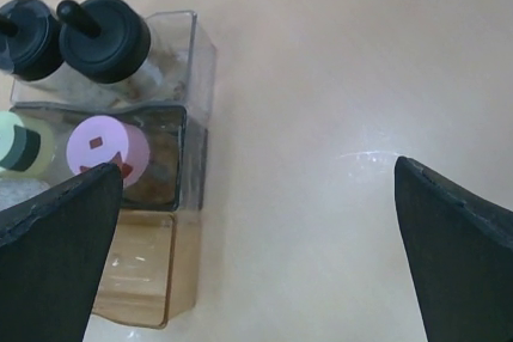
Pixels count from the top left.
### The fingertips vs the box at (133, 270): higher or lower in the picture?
higher

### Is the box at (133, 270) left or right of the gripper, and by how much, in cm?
11.3 to the left

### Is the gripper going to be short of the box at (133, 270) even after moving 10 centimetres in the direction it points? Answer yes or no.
no

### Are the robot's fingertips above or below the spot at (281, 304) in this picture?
above

